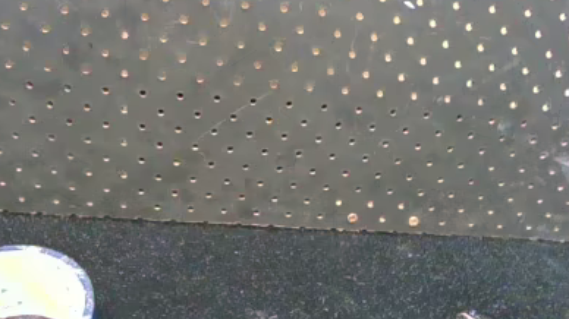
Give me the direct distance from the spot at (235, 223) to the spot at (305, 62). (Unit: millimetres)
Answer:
135 millimetres
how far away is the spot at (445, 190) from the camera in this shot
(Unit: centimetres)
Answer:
37.8 centimetres
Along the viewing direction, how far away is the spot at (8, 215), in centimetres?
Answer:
34.3 centimetres
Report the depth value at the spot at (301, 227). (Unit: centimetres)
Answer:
38.1 centimetres
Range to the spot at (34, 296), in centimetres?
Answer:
25.0 centimetres
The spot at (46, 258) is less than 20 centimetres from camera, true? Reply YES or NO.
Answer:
NO
